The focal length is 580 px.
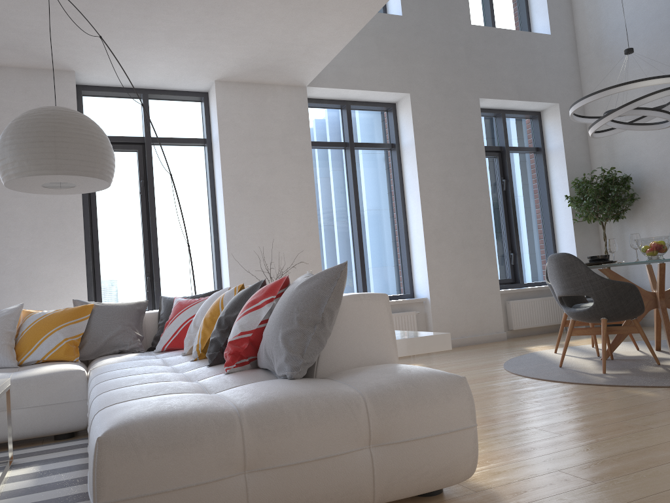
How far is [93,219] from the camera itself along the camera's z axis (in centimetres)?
572

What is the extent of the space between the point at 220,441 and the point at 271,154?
4.67 m

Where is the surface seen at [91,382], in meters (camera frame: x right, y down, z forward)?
(-1.24, 0.67, 2.97)

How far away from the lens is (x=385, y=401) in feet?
6.25

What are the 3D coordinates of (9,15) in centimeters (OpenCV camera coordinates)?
(-242, -175, 432)

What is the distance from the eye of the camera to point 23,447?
339cm

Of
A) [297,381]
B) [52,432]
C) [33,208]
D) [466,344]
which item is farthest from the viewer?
[466,344]

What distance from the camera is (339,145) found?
6844 millimetres

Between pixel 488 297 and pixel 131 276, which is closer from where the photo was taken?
pixel 131 276

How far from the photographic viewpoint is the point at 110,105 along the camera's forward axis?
5.94 m

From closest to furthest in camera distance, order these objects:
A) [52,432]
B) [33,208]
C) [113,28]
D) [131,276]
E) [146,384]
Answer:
[146,384] → [52,432] → [113,28] → [33,208] → [131,276]

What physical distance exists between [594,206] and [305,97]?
4.00 metres

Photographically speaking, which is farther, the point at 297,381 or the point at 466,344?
the point at 466,344

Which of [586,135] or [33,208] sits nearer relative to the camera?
[33,208]

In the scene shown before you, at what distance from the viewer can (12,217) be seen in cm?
507

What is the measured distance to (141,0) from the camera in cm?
427

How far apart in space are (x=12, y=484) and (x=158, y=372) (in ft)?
2.54

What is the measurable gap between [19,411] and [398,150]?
503cm

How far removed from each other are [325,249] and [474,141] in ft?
7.52

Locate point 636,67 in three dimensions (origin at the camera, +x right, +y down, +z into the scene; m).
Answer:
(3.72, -2.26, 7.15)

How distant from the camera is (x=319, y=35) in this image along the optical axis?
16.7 ft

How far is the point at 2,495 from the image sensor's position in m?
2.44

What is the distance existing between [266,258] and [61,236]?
75.3 inches
